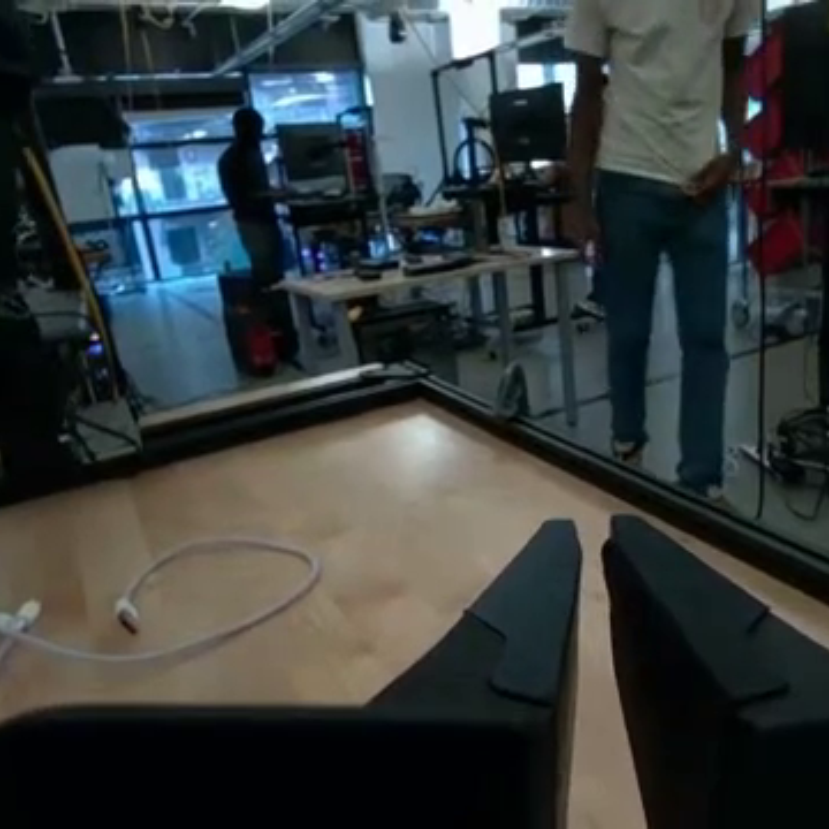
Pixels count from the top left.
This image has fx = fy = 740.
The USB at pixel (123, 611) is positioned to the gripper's left.
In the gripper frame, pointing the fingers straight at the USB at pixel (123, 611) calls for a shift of 25.0 cm to the left and 21.3 cm down.
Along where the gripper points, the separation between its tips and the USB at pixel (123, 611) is 28.0 cm.
